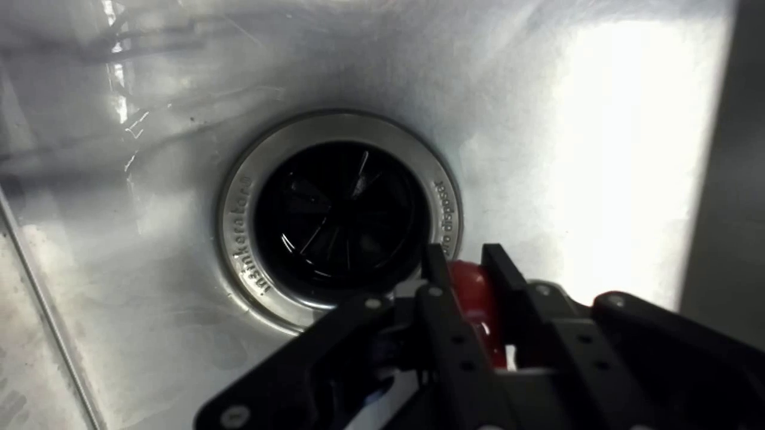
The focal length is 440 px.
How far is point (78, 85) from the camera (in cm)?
17.5
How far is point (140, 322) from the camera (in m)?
0.216
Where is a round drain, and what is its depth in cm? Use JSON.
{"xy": [338, 202], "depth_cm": 22.7}
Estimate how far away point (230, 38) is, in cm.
17.6
